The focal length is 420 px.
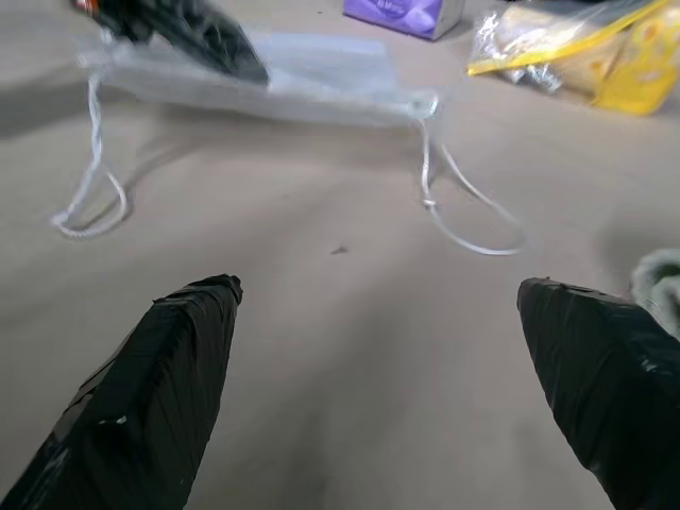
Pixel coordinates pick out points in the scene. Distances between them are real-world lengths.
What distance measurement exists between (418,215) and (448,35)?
1.089ft

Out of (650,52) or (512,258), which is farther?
(650,52)

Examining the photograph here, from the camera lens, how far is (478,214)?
24.6cm

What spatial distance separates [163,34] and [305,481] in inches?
9.54

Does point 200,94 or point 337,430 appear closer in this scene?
point 337,430

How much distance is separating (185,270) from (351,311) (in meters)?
0.080

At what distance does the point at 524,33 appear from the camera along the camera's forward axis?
14.82 inches

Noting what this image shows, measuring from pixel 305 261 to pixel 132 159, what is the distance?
0.435ft

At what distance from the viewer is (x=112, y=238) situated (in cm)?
20.6

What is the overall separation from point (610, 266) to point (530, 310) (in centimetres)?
16.2

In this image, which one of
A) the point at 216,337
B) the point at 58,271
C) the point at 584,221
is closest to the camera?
the point at 216,337

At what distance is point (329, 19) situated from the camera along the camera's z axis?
1.559 ft

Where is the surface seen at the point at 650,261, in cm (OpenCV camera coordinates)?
(15.5, 0.3, 20.5)

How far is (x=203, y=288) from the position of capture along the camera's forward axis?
0.091 m

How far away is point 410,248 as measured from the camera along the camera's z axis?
22.1 centimetres

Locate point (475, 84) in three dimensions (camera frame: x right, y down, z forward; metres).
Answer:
(0.129, -0.158, 0.385)

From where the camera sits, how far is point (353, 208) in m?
0.240

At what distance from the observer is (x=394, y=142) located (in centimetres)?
29.1

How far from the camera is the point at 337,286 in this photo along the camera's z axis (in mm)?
197

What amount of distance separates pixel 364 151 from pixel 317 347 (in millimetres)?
158

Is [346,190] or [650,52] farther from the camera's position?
[650,52]

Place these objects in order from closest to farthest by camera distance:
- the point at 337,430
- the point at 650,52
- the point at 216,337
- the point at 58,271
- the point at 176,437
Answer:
the point at 176,437 < the point at 216,337 < the point at 337,430 < the point at 58,271 < the point at 650,52

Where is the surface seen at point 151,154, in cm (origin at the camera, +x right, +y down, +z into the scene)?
(-11.5, -6.2, 25.8)
